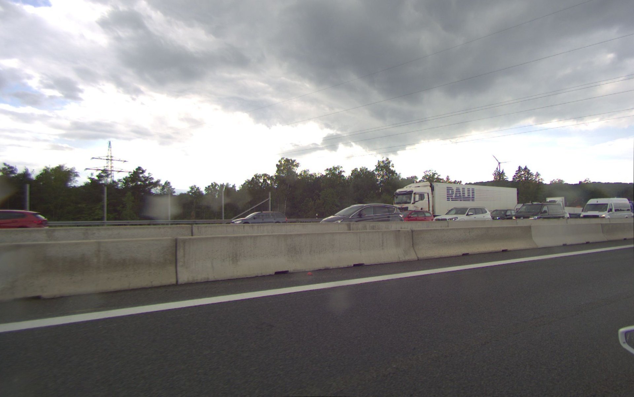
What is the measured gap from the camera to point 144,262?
222 inches

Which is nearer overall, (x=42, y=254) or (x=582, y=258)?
(x=42, y=254)

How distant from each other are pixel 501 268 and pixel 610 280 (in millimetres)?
1938

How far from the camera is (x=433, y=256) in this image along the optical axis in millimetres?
9096

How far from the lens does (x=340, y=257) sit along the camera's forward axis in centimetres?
761

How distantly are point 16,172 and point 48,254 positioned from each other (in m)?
64.7

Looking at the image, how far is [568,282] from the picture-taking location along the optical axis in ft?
21.0

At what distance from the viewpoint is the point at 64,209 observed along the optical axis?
5462 centimetres

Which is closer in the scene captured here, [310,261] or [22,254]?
[22,254]

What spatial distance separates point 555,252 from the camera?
10.1 m

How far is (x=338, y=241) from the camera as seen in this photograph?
7.74m

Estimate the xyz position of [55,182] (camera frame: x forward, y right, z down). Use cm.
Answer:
(5368, -4360, -286)

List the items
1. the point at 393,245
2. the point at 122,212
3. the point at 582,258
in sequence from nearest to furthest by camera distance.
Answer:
the point at 393,245 → the point at 582,258 → the point at 122,212

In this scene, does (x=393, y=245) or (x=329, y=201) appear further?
(x=329, y=201)

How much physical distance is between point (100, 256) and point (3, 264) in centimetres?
117

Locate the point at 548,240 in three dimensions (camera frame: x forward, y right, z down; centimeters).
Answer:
(1239, 873, 142)

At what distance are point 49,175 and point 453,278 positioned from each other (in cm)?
7056

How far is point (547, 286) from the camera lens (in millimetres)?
5921

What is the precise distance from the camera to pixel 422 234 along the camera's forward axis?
9.22m

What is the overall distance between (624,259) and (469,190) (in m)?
24.3

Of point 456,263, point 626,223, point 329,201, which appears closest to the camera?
point 456,263

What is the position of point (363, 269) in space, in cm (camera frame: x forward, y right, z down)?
(729, 98, 148)

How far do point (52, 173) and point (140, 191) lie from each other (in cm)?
1352
